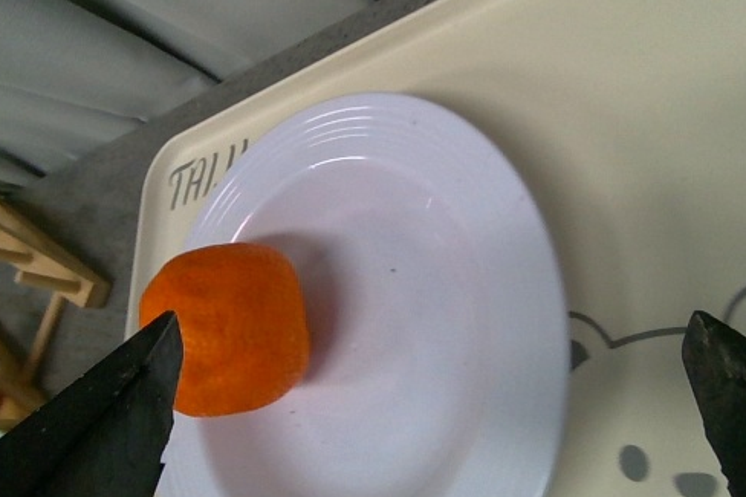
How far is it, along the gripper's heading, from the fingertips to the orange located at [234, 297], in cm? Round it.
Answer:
12
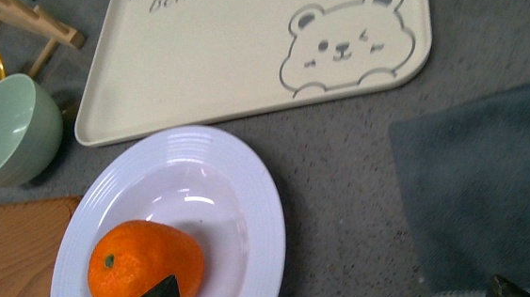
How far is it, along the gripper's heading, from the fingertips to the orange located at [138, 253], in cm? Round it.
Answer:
11
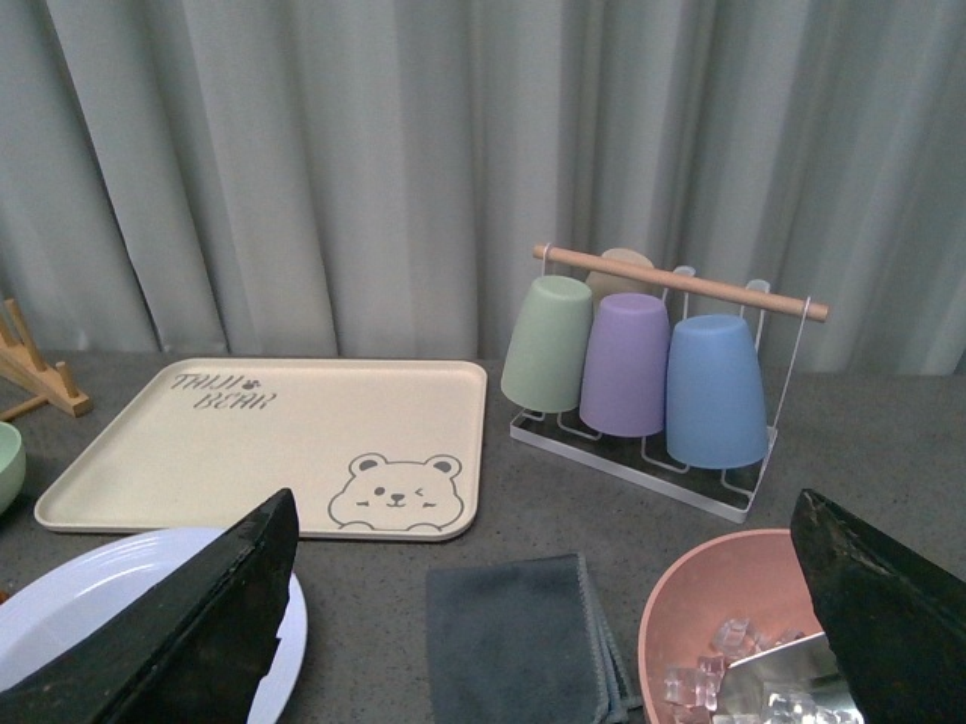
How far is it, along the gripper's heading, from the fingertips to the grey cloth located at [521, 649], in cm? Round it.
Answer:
17
